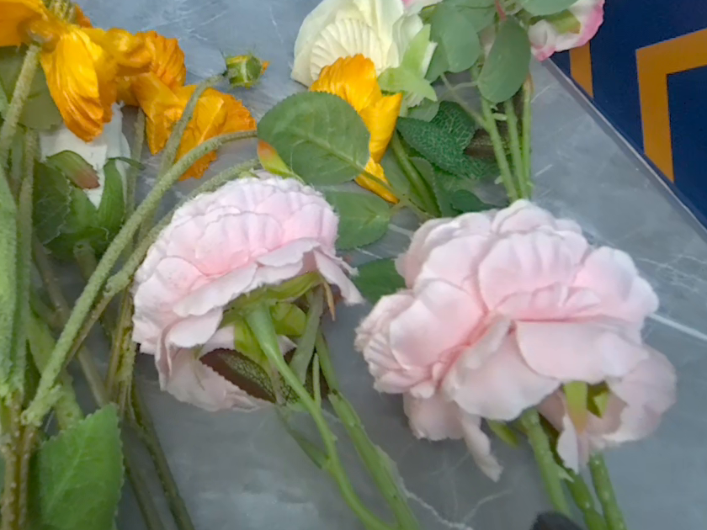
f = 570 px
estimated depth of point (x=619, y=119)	0.412 m
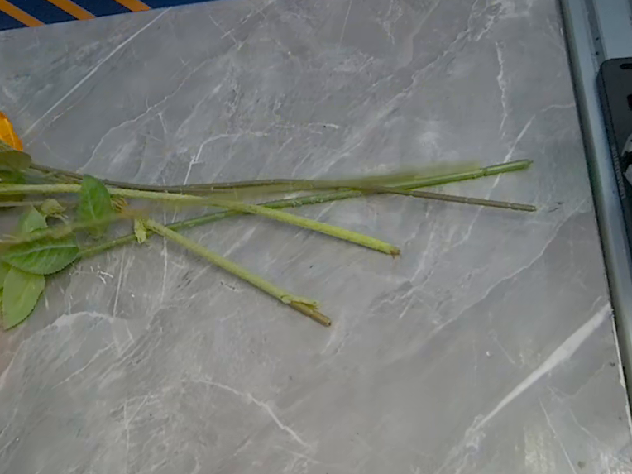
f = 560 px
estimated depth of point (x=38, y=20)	0.727 m
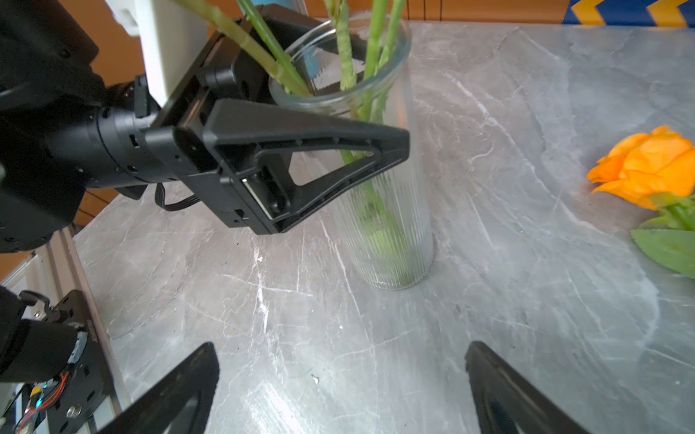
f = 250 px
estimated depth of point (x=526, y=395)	0.068 m
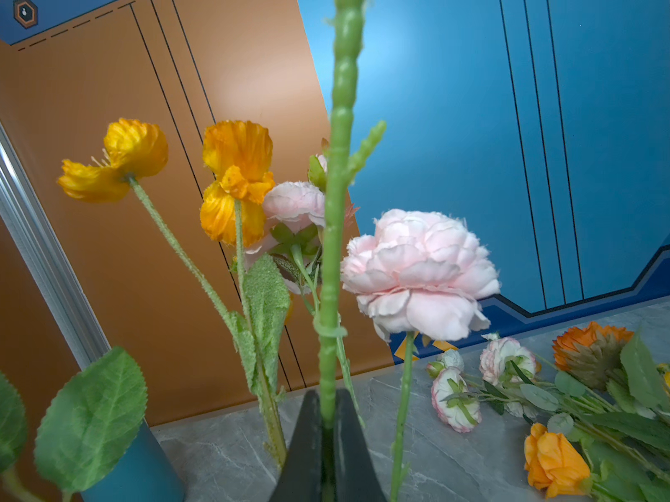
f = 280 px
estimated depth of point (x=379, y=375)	0.569 m
